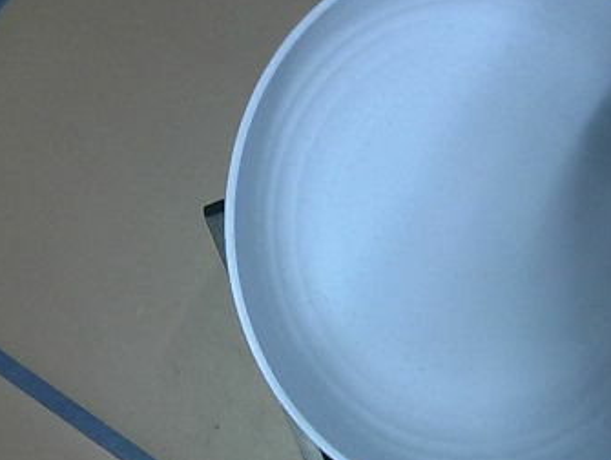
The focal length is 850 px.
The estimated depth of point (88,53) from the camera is 38.3 cm.
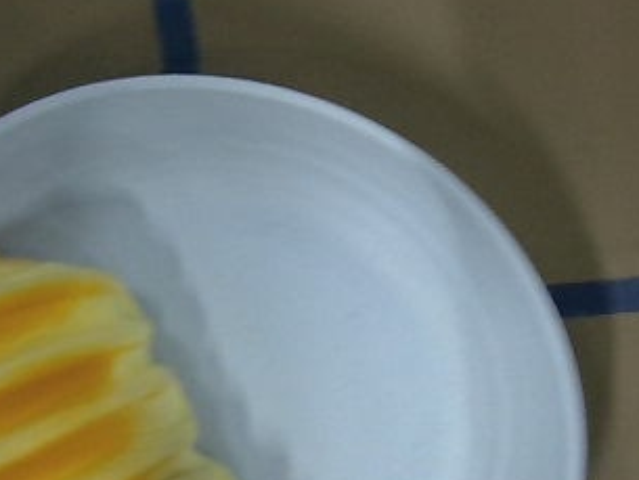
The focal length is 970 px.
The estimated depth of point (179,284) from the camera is 27.1 cm.
